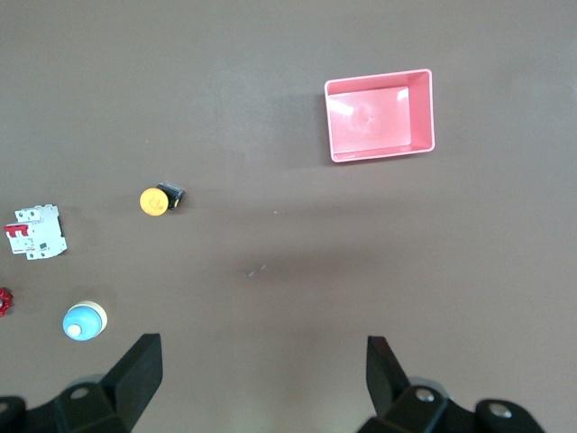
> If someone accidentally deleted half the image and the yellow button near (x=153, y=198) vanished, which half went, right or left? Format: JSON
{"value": "left"}
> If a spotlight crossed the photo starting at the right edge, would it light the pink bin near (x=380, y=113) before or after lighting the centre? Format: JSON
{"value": "before"}
